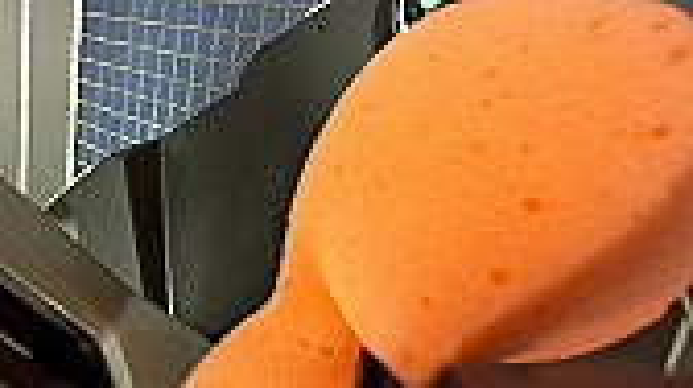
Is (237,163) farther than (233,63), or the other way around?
(233,63)

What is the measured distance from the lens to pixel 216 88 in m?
0.680

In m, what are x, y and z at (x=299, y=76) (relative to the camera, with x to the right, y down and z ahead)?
(-0.028, -0.090, 0.269)

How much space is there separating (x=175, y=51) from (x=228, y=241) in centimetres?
54.0

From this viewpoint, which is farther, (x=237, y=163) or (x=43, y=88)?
(x=43, y=88)

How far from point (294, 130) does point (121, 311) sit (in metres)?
0.164

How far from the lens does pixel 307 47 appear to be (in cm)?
26.4

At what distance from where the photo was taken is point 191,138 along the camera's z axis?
0.399 meters

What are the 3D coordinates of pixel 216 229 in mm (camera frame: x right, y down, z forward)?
(-122, 32, 366)

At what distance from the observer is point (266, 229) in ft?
1.071

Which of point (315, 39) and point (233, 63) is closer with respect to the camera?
point (315, 39)

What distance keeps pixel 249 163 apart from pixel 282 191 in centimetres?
7.5

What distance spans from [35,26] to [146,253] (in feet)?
2.512

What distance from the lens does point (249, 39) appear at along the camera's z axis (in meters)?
0.630

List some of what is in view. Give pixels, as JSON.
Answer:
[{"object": "sponge", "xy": [497, 175]}]

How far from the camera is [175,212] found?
1.329ft

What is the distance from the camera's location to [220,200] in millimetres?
363

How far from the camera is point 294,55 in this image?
271 mm
